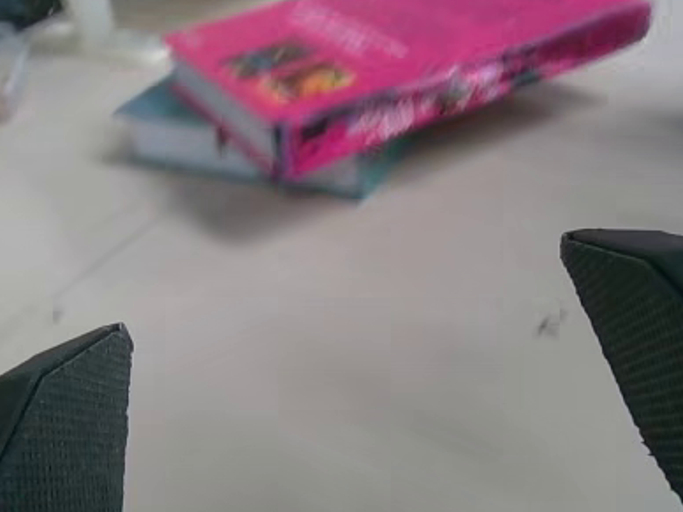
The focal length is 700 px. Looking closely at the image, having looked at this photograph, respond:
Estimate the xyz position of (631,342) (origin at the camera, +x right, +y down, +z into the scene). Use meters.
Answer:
(0.037, 0.011, 0.091)

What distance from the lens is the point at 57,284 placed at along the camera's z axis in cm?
30.3

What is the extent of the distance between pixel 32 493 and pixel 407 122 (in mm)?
288

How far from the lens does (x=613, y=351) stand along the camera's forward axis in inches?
3.84

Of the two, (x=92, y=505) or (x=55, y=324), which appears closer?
(x=92, y=505)

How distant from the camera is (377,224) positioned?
0.35m

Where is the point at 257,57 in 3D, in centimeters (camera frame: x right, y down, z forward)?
(-4.4, -10.4, 36.1)

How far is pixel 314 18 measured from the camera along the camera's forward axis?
400 mm

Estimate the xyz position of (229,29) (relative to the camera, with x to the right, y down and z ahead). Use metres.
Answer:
(-0.064, -0.131, 0.397)

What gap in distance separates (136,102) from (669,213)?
297 millimetres

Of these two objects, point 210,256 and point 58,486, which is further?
point 210,256

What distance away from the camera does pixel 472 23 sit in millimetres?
379

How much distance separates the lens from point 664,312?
82 mm

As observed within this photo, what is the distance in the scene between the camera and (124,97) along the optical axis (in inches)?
18.84

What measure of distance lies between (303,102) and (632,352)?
24.5 centimetres

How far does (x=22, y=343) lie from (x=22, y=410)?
0.22 meters

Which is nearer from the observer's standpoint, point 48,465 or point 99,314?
point 48,465

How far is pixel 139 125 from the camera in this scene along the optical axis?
1.303ft

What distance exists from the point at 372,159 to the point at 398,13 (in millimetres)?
95

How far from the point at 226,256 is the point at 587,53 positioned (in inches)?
8.62

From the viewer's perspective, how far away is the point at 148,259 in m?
0.32
